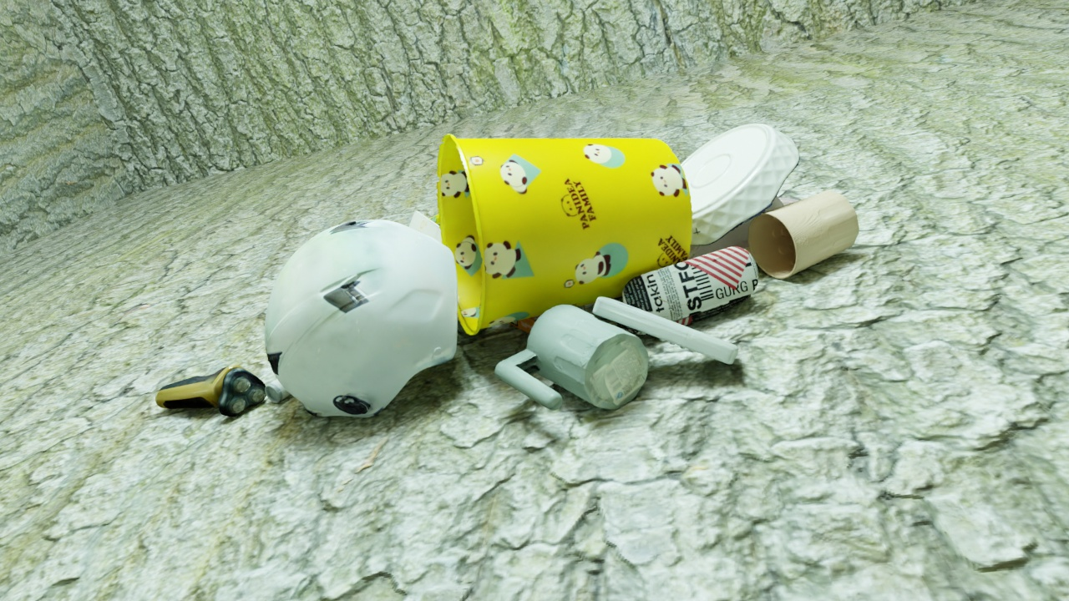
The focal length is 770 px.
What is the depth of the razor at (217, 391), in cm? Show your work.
Opposite edges: (162, 407), (259, 379)
Physical size across the view ≈ 12.9 cm
Size in the image = √((259 - 162)² + (407 - 379)²) = 101 px
Distance = focal length · physical size / size in the image = 770 · 12.9 / 101 = 98.3 cm
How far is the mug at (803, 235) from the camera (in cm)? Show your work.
Opposite edges: (753, 256), (854, 208)
Physical size across the view ≈ 14.0 cm
Size in the image = √((854 - 753)² + (256 - 208)²) = 112 px
Distance = focal length · physical size / size in the image = 770 · 14.0 / 112 = 96.2 cm
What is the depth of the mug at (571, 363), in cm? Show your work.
Opposite edges: (495, 368), (647, 368)
Physical size across the view ≈ 15.3 cm
Size in the image = 647 - 495 = 152 px
Distance = focal length · physical size / size in the image = 770 · 15.3 / 152 = 77.5 cm
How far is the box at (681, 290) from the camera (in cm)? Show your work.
Opposite edges: (622, 301), (753, 259)
Physical size across the view ≈ 16.1 cm
Size in the image = √((753 - 622)² + (301 - 259)²) = 138 px
Distance = focal length · physical size / size in the image = 770 · 16.1 / 138 = 89.8 cm
